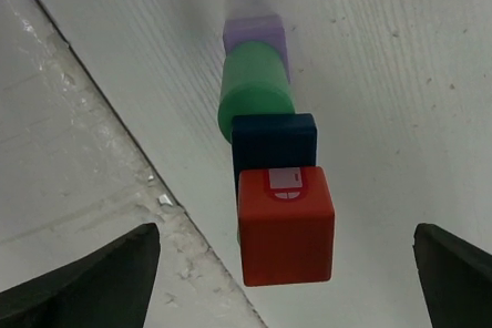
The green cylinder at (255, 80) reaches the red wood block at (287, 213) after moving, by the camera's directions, 12 mm right, 46 mm down and 26 mm back.
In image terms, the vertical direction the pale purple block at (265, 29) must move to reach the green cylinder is down.
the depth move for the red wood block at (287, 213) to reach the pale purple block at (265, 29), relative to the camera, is farther
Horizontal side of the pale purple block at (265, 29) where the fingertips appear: right
